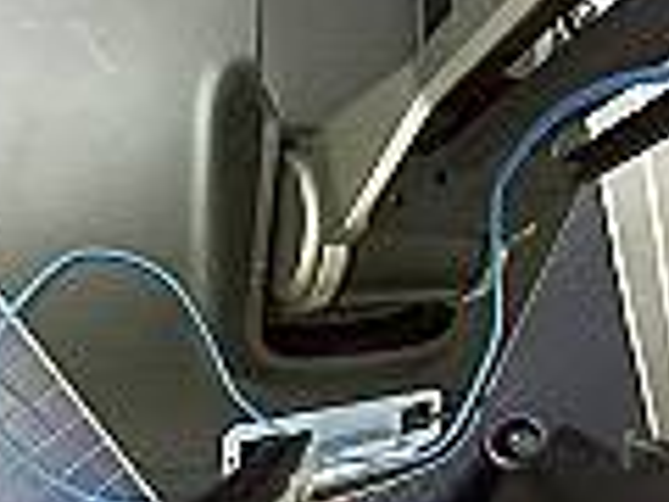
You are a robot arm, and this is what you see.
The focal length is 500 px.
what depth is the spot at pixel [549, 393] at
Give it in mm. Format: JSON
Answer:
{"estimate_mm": 1188}
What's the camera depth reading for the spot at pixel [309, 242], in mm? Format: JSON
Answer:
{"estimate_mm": 322}
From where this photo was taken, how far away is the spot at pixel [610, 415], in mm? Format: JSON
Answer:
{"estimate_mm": 1363}
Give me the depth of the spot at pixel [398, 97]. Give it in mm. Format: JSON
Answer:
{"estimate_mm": 276}
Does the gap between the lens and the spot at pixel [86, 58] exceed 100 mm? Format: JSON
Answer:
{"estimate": true}
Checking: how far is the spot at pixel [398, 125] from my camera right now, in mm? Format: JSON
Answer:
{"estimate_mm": 276}
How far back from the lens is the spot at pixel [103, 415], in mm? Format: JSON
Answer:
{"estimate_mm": 334}
